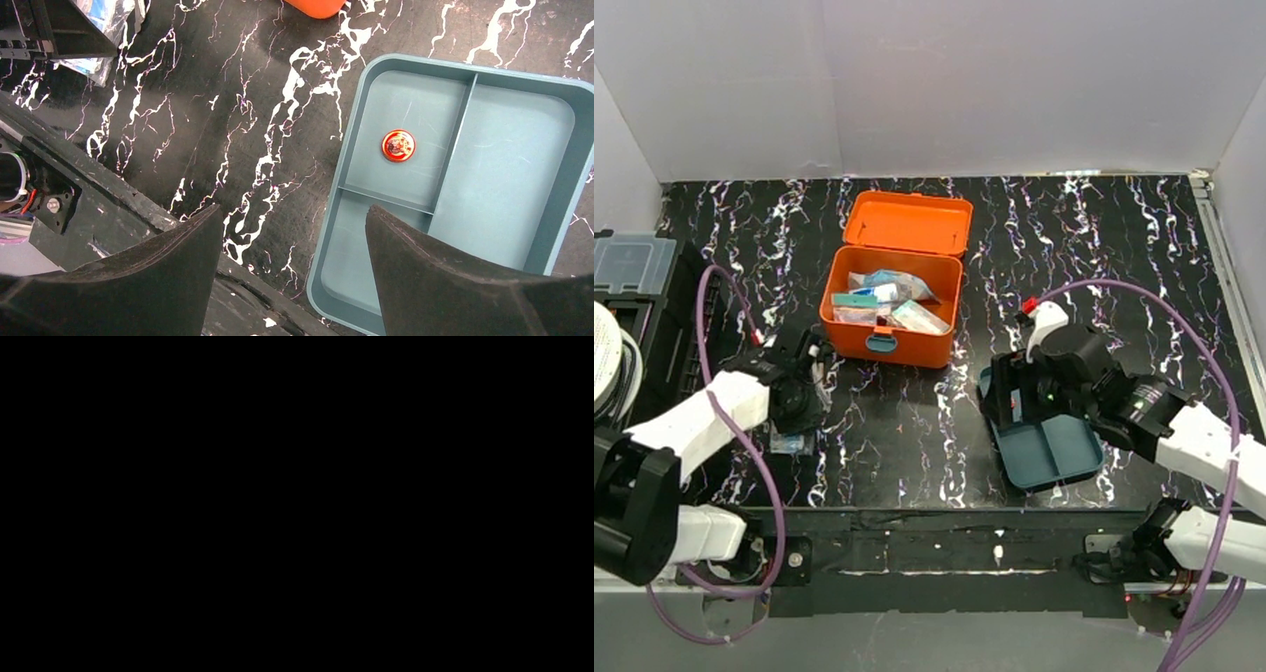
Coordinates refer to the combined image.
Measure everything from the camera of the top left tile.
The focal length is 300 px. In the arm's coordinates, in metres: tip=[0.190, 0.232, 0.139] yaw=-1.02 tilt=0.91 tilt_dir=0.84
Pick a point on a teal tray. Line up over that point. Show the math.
Teal tray: at (504, 161)
Going straight down, the gripper lands at: (336, 192)
Gap right in the picture ≈ 0.123 m
Gap up in the picture ≈ 0.024 m
Picture right, in the arm's axes = (cos(yaw), sin(yaw)) = (cos(-1.02), sin(-1.02)) = (0.523, -0.852)
Picture up, in the arm's axes = (-sin(yaw), cos(yaw)) = (0.852, 0.523)
Move = gap right * picture right + gap up * picture up = 0.123 * (0.523, -0.852) + 0.024 * (0.852, 0.523) = (0.085, -0.092) m
New position = tip + move = (0.190, 0.232) + (0.085, -0.092) = (0.275, 0.140) m
Distance to move = sqrt(0.085^2 + (-0.092)^2) = 0.125 m
Lined up before the move (within 0.02 m)? 0.125 >= 0.02, so no
